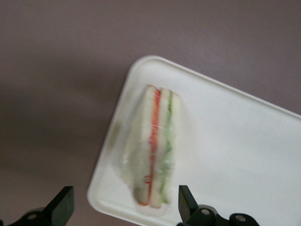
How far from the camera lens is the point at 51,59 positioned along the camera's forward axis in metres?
0.25

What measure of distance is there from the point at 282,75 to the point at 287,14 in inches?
3.12

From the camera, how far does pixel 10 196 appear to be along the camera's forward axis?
0.29m

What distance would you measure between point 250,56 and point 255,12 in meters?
0.06

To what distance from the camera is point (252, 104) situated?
0.26m

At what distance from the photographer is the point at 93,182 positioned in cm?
28.8

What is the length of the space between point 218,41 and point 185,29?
0.05 meters

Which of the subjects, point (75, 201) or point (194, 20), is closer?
point (194, 20)

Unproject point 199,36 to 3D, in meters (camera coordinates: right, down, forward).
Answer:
(0.065, -0.107, 0.245)

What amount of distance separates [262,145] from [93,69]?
0.27m

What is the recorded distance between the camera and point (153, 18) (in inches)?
9.47

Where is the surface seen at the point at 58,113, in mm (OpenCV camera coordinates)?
(-137, -3, 265)

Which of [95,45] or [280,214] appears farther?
[280,214]

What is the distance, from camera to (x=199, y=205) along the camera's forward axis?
10.9cm

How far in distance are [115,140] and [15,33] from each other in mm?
197

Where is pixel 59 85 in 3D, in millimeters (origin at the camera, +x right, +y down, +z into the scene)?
(-130, -42, 256)

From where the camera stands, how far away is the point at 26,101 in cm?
26.1

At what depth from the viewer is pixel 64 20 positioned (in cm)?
23.9

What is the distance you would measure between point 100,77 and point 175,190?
21.3 cm

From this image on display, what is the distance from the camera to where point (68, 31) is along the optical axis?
24.2 cm

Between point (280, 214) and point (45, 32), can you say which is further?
point (280, 214)
